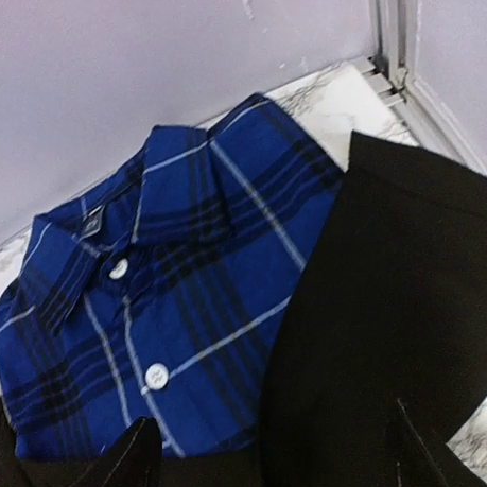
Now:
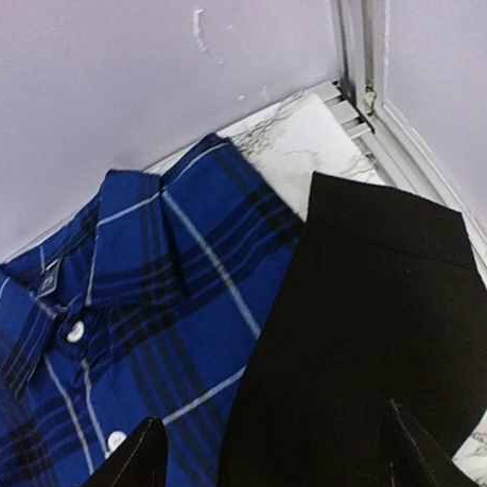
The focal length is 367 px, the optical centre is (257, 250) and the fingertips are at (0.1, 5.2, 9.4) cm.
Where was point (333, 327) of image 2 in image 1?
[373, 264]
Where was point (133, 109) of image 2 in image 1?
[181, 70]
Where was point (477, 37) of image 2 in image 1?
out of view
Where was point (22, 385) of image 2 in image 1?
[59, 324]
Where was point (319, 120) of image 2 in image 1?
[356, 88]
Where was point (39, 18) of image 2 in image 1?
out of view
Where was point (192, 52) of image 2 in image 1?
[240, 19]
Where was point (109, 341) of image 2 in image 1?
[153, 276]
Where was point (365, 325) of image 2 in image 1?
[402, 264]
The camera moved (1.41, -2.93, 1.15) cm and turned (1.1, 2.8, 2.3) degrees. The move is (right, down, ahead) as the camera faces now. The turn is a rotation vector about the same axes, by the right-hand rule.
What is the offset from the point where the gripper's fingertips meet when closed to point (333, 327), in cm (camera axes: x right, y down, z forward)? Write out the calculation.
Match in image 1: (373, 264)
Lens distortion: small
Without the rotation = (373, 264) rotated by (-1.1, -2.8, -2.3) degrees = (354, 267)
Shift in y = 267 - 327 = -60 px
Pixels from centre = 267 - 250 = 17 px
Depth = (focal length * move down - pixels from centre * move ahead) / shift = (367 * (-2.93) - 17 * 1.15) / (-60) = (-1075.31 - 19.55) / (-60) = -1094.86 / (-60) = 18.2 cm
Right of the camera = (x - centre x) * depth / focal length = (333 - 257) * 18.2 / 367 = 3.8 cm
Down from the camera = (y - centre y) * depth / focal length = (327 - 250) * 18.2 / 367 = 3.8 cm
Offset = (right, down, depth) - fingertips = (3.8, 3.8, 18.2) - (0.1, 5.2, 9.4) = (3.7, -1.4, 8.8) cm
Between the fingers? no
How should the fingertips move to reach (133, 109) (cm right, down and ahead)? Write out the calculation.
Match in image 1: (181, 70)
Lens distortion: too large to triangulate
Depth ≈ 24.6 cm
Right of the camera ≈ -9.2 cm
Down from the camera ≈ -10.4 cm
Offset = (right, down, depth) - fingertips = (-9.2, -10.4, 24.6) - (0.1, 5.2, 9.4) = (-9.3, -15.6, 15.2) cm
Between the fingers? no
